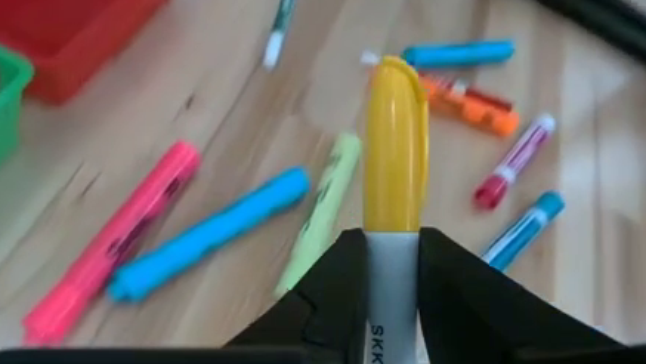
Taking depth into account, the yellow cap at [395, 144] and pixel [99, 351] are 7 cm apart.
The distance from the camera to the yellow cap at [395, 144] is 10 cm.
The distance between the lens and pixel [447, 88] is 37 cm.
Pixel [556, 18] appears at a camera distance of 50 cm.
